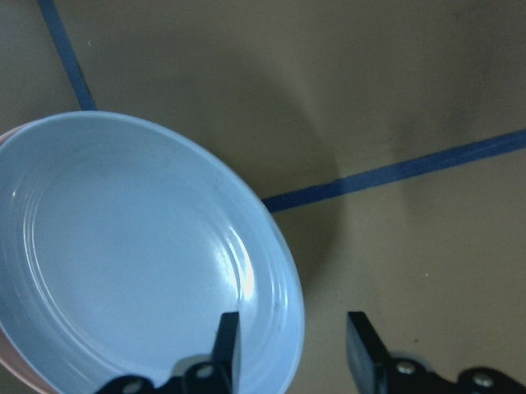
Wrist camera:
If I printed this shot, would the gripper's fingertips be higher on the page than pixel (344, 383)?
Yes.

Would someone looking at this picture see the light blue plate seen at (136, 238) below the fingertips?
No.

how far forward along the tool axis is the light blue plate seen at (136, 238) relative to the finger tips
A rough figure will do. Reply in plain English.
Approx. 3in.

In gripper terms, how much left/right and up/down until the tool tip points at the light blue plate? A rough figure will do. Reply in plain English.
Jog 4in left and 1in up.

